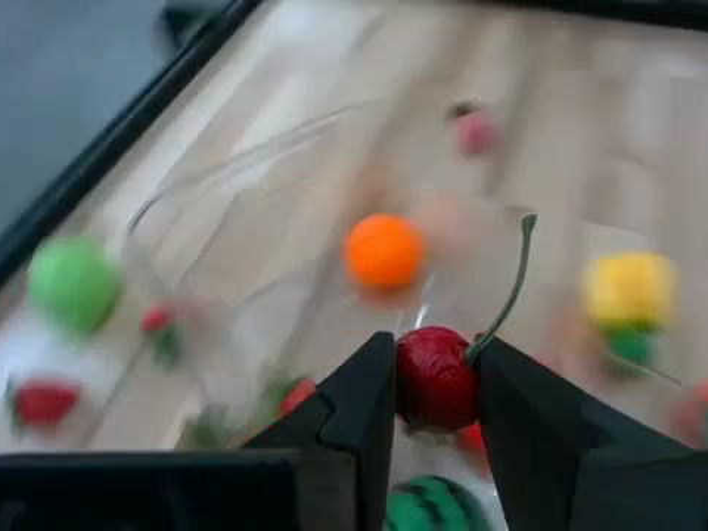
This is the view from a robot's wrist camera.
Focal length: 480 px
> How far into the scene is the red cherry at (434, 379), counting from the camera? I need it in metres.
0.095 m
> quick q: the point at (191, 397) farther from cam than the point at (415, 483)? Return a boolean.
true
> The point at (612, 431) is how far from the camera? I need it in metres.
0.060 m
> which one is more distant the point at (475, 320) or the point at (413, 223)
the point at (413, 223)
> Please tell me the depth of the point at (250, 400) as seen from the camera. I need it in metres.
0.307 m
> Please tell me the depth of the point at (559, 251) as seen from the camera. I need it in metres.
0.338 m
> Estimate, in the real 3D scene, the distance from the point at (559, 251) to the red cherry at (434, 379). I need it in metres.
0.279 m
